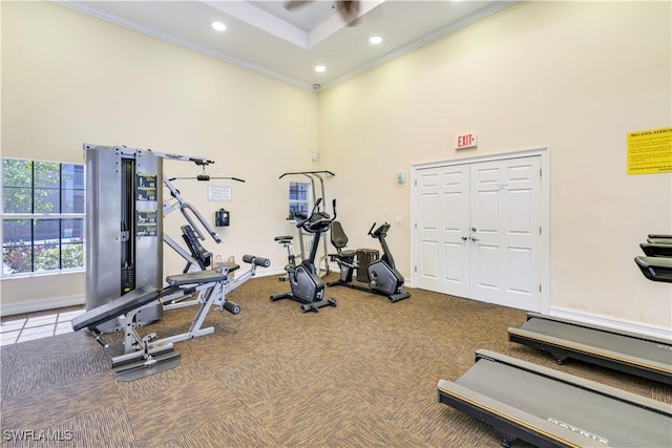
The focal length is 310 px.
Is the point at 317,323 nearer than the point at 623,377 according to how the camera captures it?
No

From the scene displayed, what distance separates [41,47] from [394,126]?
531 centimetres

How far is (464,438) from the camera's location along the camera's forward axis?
1845mm

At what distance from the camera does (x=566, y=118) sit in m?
3.88

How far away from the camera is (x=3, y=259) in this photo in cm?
399

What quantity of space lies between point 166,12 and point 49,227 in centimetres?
351

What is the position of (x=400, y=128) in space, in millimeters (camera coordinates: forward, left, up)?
(5645, -1187, 1756)

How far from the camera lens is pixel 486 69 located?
14.9ft

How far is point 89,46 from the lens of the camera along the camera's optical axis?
14.6 ft

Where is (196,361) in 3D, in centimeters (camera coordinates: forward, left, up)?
(277, 126, -124)

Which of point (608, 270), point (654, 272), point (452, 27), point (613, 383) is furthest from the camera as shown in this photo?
point (452, 27)

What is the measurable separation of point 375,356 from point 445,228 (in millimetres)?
2877

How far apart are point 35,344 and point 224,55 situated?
5.17 m

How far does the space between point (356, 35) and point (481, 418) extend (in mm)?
5477

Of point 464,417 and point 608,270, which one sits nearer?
point 464,417

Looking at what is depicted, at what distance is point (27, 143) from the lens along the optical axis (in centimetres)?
403

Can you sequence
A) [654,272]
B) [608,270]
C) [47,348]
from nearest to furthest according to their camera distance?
[654,272] → [47,348] → [608,270]

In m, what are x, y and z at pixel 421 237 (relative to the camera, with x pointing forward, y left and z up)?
(5.41, -1.51, -0.24)

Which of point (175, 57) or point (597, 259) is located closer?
point (597, 259)

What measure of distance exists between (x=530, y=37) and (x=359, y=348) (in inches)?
180

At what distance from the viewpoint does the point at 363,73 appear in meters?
6.28

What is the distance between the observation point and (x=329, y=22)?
16.9 ft

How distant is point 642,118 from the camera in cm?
339
